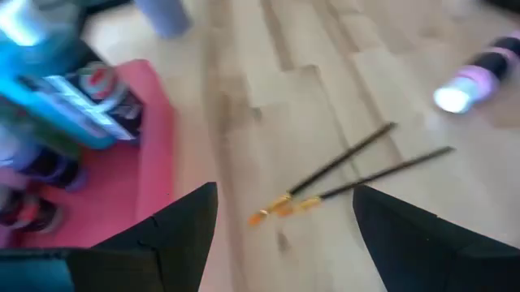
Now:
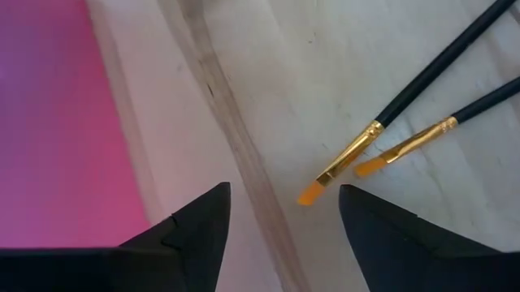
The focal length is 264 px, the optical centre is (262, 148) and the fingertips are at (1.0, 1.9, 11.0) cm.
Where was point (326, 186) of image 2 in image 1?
[264, 217]
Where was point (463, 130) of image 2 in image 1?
[326, 204]
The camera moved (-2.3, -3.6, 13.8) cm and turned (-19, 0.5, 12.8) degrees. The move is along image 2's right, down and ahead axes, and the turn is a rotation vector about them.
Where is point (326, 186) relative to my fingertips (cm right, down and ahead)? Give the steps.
In image 1: (264, 217)
Lens distortion: small
Corrected for the turn = (264, 217) rotated by (19, -0.5, -12.8) degrees = (267, 127)
Parallax in x = 267 - 326 = -59 px
Pixels from centre = 267 - 262 = 5 px
Depth = (focal length * move right - pixels from centre * move ahead) / parallax = (264 * (-2.3) - 5 * 13.8) / (-59) = (-607.2 - 69) / (-59) = -676.2 / (-59) = 11.5 cm
Right of the camera = (x - centre x) * depth / focal length = (326 - 262) * 11.5 / 264 = 2.8 cm
Down from the camera = (y - centre y) * depth / focal length = (186 - 148) * 11.5 / 264 = 1.7 cm
From the fingertips = (right, down, depth) - fingertips = (2.8, 1.7, 11.5) - (1.0, 1.9, 11.0) = (1.8, -0.2, 0.5) cm
Between the fingers? maybe
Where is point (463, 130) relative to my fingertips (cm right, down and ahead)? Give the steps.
In image 1: (326, 204)
Lens distortion: small
Corrected for the turn = (326, 204) rotated by (19, -0.5, -12.8) degrees = (324, 101)
Parallax in x = 324 - 463 = -139 px
Pixels from centre = 324 - 262 = 62 px
Depth = (focal length * move right - pixels from centre * move ahead) / parallax = (264 * (-2.3) - 62 * 13.8) / (-139) = (-607.2 - 855.6) / (-139) = -1462.8 / (-139) = 10.5 cm
Right of the camera = (x - centre x) * depth / focal length = (463 - 262) * 10.5 / 264 = 8.0 cm
Down from the camera = (y - centre y) * depth / focal length = (130 - 148) * 10.5 / 264 = -0.7 cm
From the fingertips = (right, down, depth) - fingertips = (8.0, -0.7, 10.5) - (1.0, 1.9, 11.0) = (7.0, -2.6, -0.5) cm
Between the fingers? no
